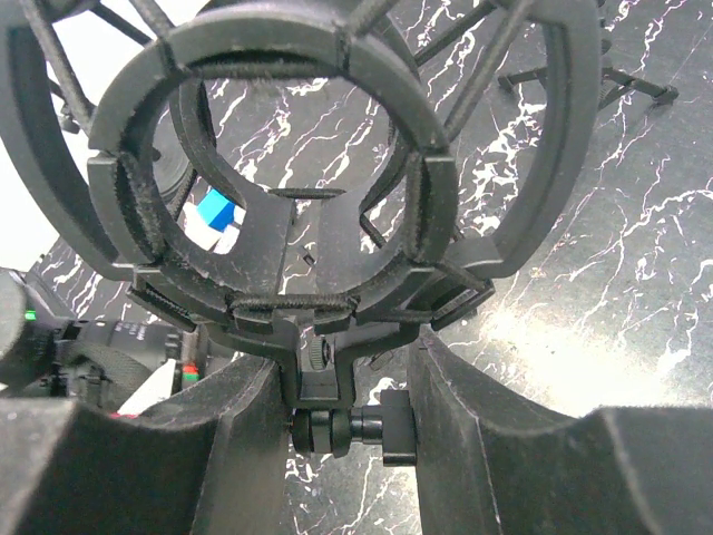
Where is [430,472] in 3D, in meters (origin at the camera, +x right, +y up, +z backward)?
(0.017, -0.045, -0.098)

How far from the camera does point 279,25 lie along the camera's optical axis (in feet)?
0.18

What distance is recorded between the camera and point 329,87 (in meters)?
0.54

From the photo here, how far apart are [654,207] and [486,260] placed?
0.39 meters

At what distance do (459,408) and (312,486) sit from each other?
411 mm

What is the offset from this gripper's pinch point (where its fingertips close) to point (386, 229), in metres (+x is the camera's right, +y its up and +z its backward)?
(0.033, 0.066, -0.323)

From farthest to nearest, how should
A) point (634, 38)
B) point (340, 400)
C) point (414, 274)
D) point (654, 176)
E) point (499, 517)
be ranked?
point (634, 38), point (654, 176), point (340, 400), point (414, 274), point (499, 517)

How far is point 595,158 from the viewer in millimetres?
415

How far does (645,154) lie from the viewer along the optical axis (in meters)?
0.40

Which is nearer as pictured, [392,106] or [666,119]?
[392,106]

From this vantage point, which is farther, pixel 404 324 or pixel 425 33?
pixel 425 33

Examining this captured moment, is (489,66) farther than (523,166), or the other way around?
(523,166)

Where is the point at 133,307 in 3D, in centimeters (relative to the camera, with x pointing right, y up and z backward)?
(-29.3, -4.6, -56.8)

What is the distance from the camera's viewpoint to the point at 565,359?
1.261 ft

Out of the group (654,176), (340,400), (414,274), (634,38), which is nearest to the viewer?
(414,274)

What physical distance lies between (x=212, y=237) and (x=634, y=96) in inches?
18.76

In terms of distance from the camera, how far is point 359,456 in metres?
0.43

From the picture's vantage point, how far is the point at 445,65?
495 mm

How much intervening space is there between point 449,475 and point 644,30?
519 millimetres

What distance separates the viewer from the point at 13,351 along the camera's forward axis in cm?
19.1

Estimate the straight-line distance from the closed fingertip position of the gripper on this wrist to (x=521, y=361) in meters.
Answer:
0.30

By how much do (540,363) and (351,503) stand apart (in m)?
0.22

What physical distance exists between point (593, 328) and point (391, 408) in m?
0.33

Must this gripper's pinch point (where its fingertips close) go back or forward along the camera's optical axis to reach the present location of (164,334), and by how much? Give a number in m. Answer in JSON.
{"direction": "forward", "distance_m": 0.103}

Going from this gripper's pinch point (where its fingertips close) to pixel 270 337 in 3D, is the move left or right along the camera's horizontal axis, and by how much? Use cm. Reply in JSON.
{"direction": "left", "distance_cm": 2.0}

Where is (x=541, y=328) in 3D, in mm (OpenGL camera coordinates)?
(169, -51, -397)

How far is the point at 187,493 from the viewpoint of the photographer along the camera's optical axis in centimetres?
5.6
